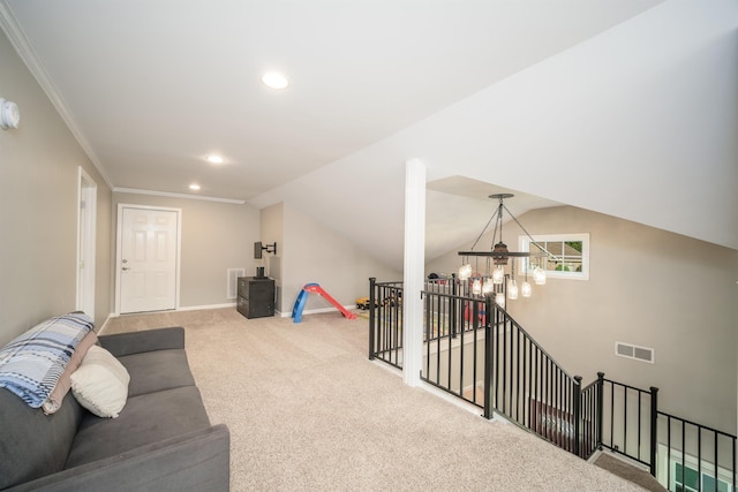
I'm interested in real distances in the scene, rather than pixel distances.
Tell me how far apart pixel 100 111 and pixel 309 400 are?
9.73 ft

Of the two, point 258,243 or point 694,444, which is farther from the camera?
point 258,243

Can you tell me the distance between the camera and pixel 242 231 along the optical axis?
6789 mm

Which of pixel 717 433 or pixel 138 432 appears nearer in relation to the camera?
pixel 138 432

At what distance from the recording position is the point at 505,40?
1.67m

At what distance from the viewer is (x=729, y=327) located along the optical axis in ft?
12.0

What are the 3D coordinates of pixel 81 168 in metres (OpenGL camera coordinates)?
(-2.89, 0.78, -3.13)

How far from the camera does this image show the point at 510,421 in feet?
8.05

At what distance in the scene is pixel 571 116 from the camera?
2.09 meters

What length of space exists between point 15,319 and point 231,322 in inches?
147

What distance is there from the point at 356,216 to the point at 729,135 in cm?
413

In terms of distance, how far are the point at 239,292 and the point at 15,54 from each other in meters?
5.02

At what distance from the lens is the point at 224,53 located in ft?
5.89

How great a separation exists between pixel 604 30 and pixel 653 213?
5.57ft

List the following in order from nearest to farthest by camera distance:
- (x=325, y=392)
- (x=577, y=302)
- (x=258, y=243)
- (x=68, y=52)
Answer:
(x=68, y=52) → (x=325, y=392) → (x=577, y=302) → (x=258, y=243)

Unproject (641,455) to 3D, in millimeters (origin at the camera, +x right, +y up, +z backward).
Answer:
(3825, -2944, -4363)

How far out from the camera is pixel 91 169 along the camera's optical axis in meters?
3.76

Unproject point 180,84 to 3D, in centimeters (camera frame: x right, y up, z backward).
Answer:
(-130, 112, -215)

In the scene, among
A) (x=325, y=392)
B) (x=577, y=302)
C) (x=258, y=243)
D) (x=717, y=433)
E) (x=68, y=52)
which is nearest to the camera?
(x=68, y=52)

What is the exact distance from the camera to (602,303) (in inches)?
187

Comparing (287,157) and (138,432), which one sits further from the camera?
(287,157)

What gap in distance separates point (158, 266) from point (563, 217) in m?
7.36

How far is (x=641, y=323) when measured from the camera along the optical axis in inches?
172
